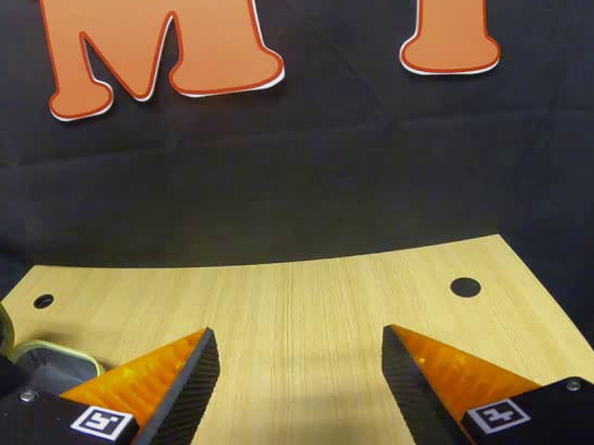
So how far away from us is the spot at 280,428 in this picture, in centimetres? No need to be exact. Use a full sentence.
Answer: From the lens, the spot at 280,428 is about 39 cm away.
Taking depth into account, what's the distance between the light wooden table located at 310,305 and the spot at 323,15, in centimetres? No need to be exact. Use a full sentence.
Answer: The real-world distance between the light wooden table located at 310,305 and the spot at 323,15 is approximately 51 cm.
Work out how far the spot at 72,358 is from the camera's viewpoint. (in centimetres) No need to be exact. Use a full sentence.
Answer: From the lens, the spot at 72,358 is about 42 cm away.
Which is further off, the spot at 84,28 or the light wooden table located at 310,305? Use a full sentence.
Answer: Of the spot at 84,28 and the light wooden table located at 310,305, the one with the larger depth is the light wooden table located at 310,305.
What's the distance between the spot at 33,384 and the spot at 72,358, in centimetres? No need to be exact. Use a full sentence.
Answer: The real-world distance between the spot at 33,384 and the spot at 72,358 is approximately 14 cm.
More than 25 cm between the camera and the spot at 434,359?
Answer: no
